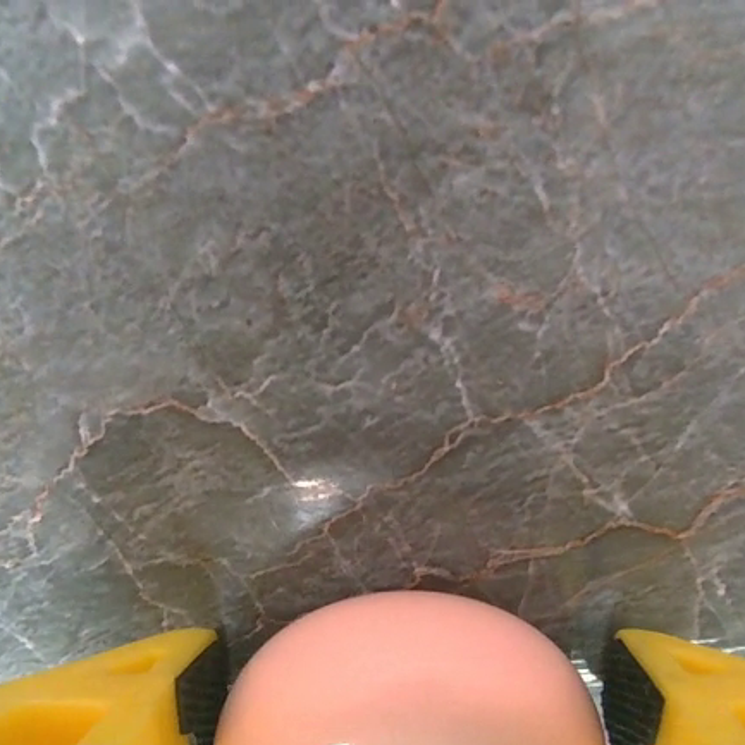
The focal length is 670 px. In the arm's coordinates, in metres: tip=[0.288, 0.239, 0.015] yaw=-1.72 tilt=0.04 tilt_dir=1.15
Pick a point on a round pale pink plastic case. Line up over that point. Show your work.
Round pale pink plastic case: pixel (405, 706)
Spot straight below the gripper: (417, 660)
Offset right in the image ≈ 0.000 m
Offset up in the image ≈ 0.012 m (as if seen from straight overhead; perspective puts the point's pixel below the landing spot)
Image right, in the arm's axes = (cos(yaw), sin(yaw)) = (cos(-1.72), sin(-1.72)) = (-0.149, -0.989)
Image up, in the arm's axes = (-sin(yaw), cos(yaw)) = (0.989, -0.149)
Move = offset right * image right + offset up * image up = 0.000 * (-0.149, -0.989) + 0.012 * (0.989, -0.149) = (0.012, -0.002) m
New position = tip + move = (0.288, 0.239) + (0.012, -0.002) = (0.300, 0.237) m
Length of the move = sqrt(0.012^2 + (-0.002)^2) = 0.012 m
Already lined up (within 0.02 m)? 0.012 < 0.02, so yes
